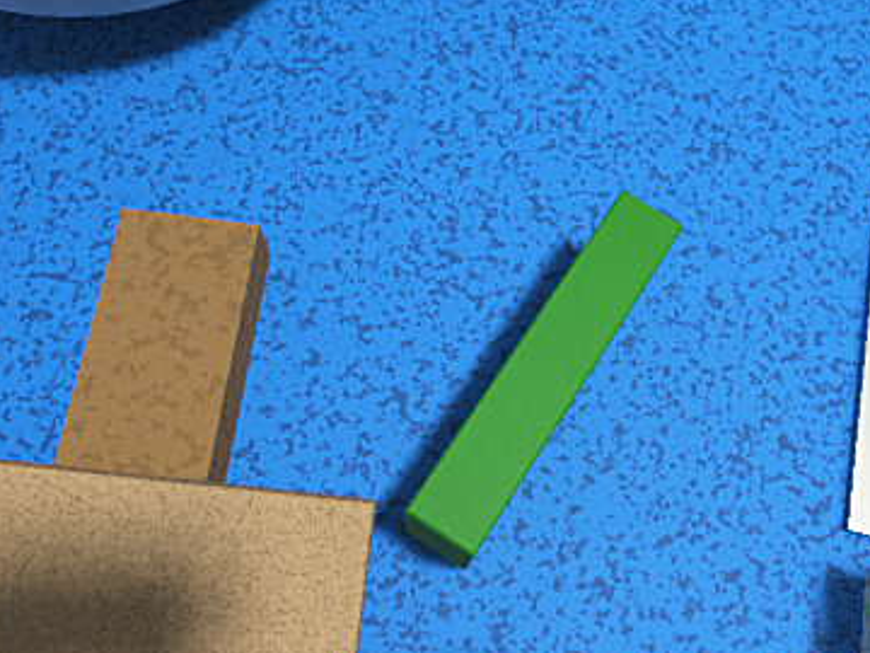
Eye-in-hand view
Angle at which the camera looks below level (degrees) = 69
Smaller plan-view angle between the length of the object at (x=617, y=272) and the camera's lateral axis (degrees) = 56
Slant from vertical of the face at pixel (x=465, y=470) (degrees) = 90
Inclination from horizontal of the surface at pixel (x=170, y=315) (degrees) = 0
